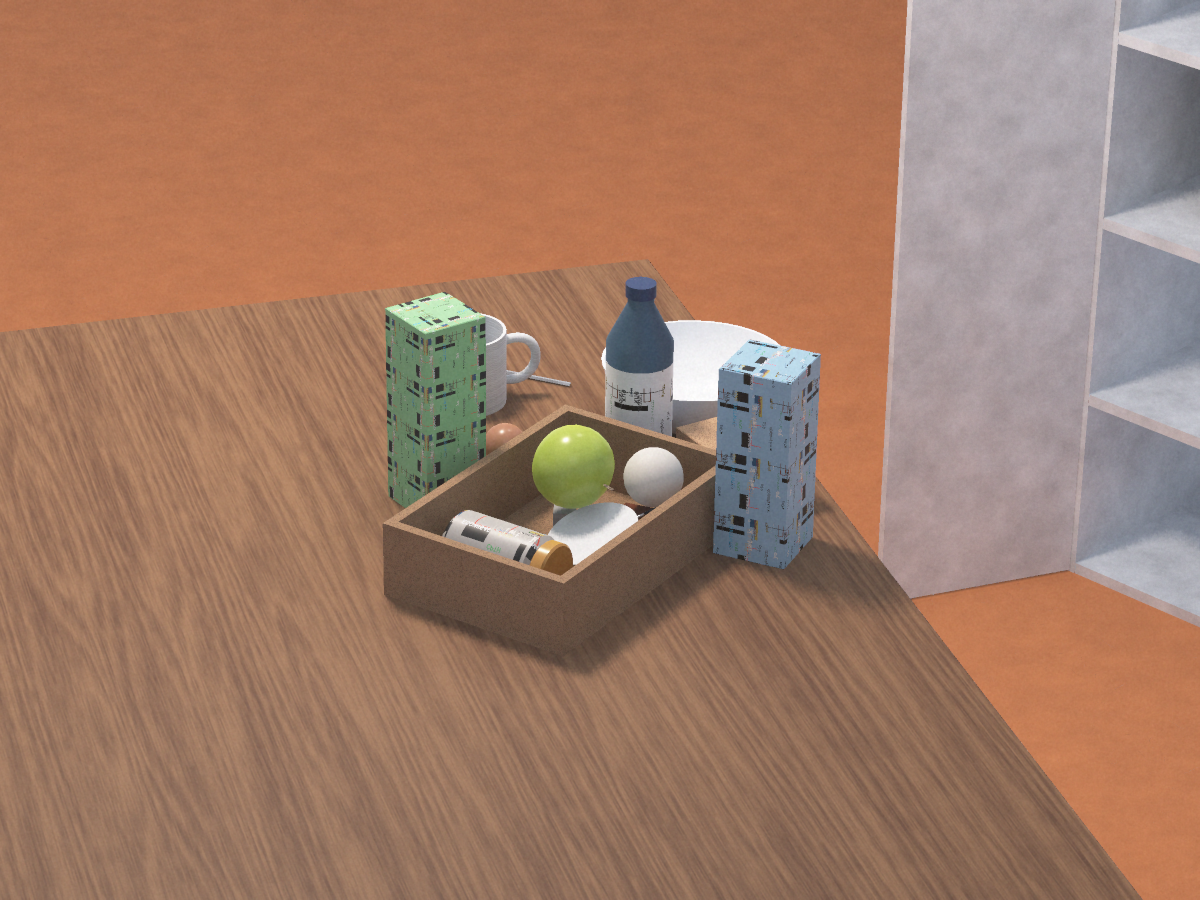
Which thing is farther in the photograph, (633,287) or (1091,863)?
(633,287)

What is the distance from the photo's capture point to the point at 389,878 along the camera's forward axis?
114.99 inches

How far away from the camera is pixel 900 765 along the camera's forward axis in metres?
3.08

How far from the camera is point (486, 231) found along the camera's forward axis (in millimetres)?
5729

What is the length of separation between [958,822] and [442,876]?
1.428ft

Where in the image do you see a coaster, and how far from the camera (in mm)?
[592, 527], 3382 mm

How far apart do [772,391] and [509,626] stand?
12.80 inches

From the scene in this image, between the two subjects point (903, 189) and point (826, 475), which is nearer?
point (903, 189)

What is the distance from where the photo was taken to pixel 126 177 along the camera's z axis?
5.91 metres

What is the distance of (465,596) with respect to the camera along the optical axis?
328.2 cm

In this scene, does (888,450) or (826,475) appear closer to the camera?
(888,450)

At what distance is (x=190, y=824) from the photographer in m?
2.99

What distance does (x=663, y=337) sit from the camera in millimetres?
3490

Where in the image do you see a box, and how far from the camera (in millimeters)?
(433, 393), 3405 millimeters

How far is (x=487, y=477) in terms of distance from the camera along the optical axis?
342.1 cm

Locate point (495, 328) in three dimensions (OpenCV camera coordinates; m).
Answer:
(-0.107, -0.124, 3.696)

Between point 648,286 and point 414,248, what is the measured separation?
2223mm

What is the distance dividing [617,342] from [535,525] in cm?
19.6

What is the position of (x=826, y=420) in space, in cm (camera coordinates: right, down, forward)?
(32.3, -4.2, 514.2)
